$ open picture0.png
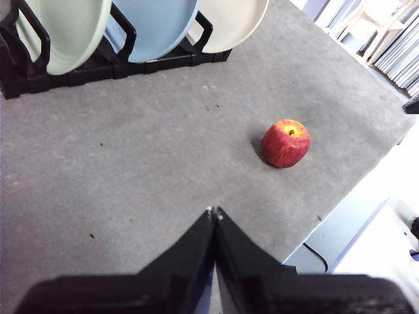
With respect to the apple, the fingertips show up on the left side of the frame.
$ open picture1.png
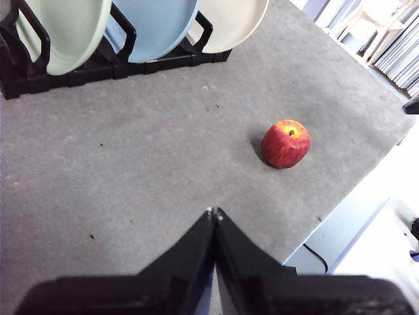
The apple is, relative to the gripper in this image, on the right.
